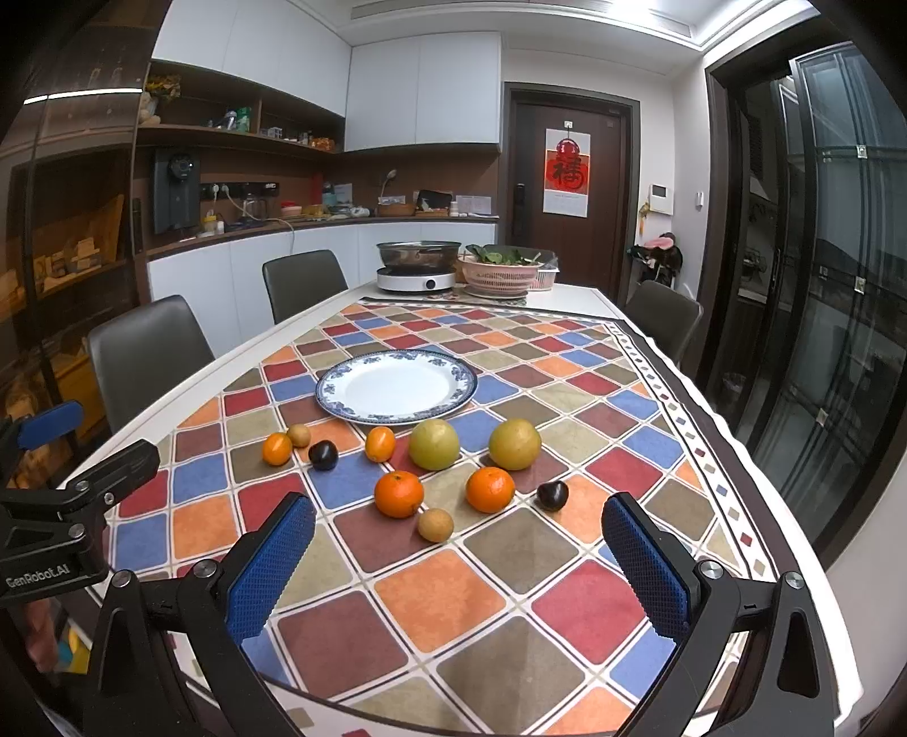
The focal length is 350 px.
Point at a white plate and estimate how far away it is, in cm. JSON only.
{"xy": [397, 386], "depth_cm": 47.5}
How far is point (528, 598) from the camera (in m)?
0.207
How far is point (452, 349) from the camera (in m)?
0.610
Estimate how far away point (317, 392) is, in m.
0.431
